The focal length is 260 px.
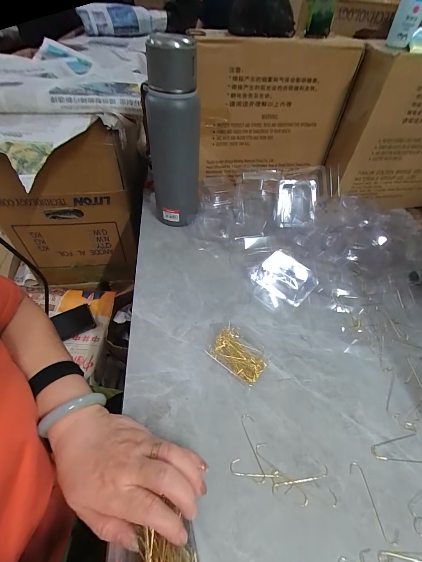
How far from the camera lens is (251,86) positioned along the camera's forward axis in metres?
0.431

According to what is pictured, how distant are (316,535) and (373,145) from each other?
1.868 feet

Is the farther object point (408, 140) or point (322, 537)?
point (408, 140)

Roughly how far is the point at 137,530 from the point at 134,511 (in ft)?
0.062

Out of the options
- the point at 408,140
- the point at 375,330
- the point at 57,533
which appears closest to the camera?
the point at 57,533

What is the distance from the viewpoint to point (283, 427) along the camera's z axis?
0.295 metres

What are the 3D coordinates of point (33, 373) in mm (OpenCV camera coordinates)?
(-199, 103, 293)

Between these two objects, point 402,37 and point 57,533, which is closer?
point 57,533

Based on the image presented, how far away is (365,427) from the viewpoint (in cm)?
30.1

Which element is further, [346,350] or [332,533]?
[346,350]

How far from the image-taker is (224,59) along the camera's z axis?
408 millimetres

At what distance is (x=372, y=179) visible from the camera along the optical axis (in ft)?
1.771

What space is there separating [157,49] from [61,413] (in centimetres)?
44.3

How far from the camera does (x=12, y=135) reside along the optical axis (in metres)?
0.433

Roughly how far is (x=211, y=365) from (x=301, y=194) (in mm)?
375

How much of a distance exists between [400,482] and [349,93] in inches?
22.74

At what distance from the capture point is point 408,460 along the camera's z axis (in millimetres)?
282

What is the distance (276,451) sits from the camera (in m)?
0.279

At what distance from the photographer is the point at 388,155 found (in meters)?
0.504

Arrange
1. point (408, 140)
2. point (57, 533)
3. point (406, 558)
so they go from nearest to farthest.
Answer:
point (406, 558) < point (57, 533) < point (408, 140)

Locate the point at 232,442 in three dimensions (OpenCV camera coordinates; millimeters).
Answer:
(23, 173, 281)

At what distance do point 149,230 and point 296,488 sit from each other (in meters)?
0.448

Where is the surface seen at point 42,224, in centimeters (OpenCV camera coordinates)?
(-42.2, -14.1, 65.6)
